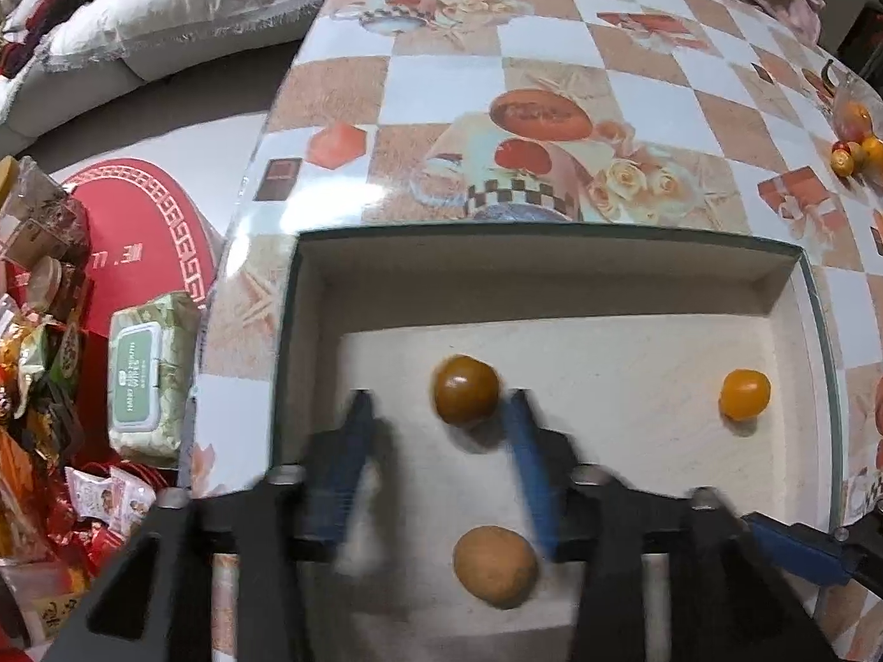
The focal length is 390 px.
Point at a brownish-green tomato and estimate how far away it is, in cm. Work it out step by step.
Position in the image: (466, 389)
Opposite edges: (458, 427), (472, 357)
Apparent size = sqrt((472 - 458)**2 + (427 - 357)**2) = 71 px
Real size ~ 2.2 cm
Depth = focal length * real size / apparent size = 390 * 2.2 / 71 = 12.1 cm
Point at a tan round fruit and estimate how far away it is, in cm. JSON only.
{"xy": [495, 565], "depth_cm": 9.3}
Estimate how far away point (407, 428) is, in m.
0.13
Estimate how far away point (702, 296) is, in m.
0.14
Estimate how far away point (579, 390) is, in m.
0.13
